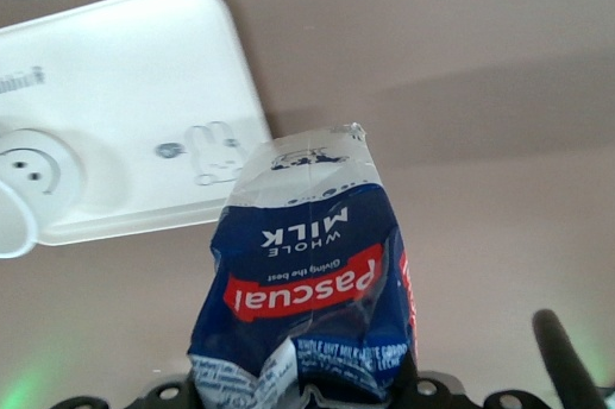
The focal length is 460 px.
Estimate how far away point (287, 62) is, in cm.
39.1
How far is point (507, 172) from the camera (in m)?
0.424
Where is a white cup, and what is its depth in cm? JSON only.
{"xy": [20, 182], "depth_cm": 38.5}
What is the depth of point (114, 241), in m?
0.508
